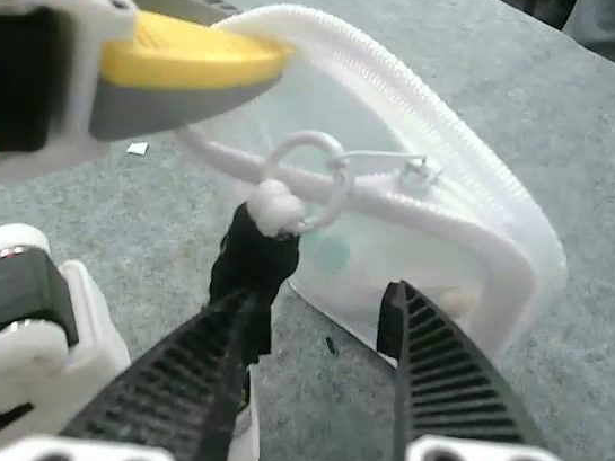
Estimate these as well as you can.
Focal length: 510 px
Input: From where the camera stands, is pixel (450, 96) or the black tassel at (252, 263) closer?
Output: The black tassel at (252, 263)
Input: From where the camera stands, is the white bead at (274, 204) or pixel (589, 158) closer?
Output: The white bead at (274, 204)
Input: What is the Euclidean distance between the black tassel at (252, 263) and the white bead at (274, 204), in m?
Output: 0.018 m
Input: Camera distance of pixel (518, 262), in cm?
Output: 14.6 cm
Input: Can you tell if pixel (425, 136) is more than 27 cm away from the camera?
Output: No
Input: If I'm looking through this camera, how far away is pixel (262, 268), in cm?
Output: 14.2 cm
